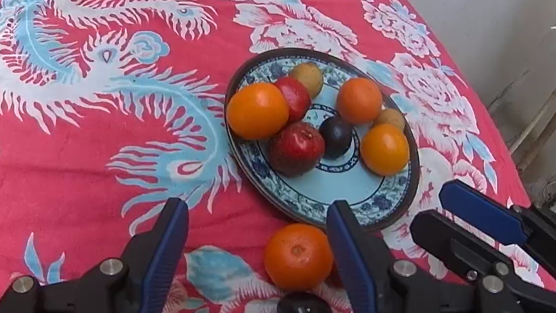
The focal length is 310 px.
Would the blue-patterned plate at x=377, y=201 appear on the left or right if this photo were shown unmirrored? right
Would the test x > width / 2 evaluate to true for the blue-patterned plate at x=377, y=201? yes
